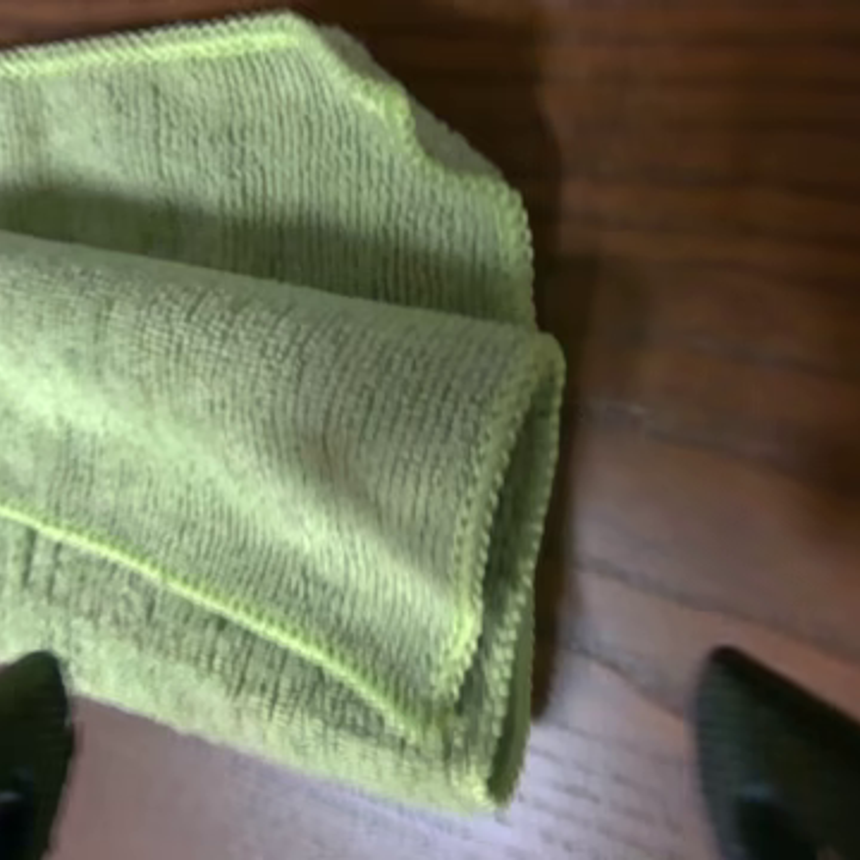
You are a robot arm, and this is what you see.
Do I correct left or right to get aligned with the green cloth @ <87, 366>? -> Should be left.
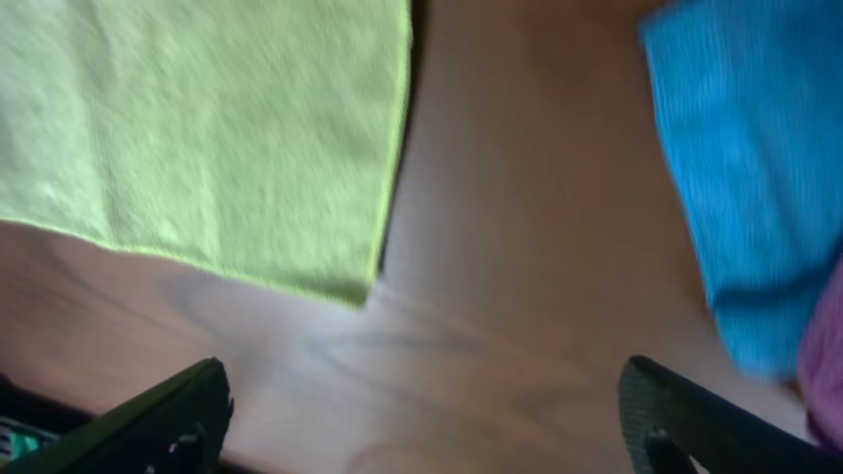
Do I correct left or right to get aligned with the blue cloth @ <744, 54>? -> Should be right.
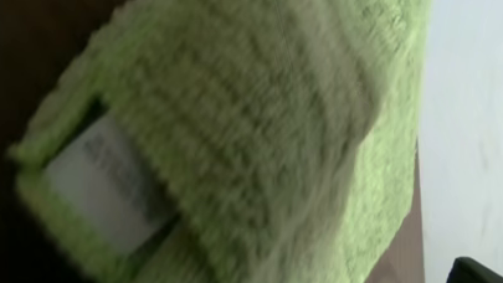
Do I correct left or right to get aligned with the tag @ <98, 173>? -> Should be left.
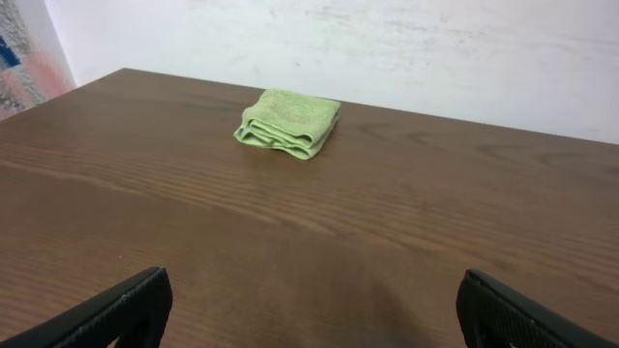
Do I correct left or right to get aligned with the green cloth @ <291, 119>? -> Should be left.
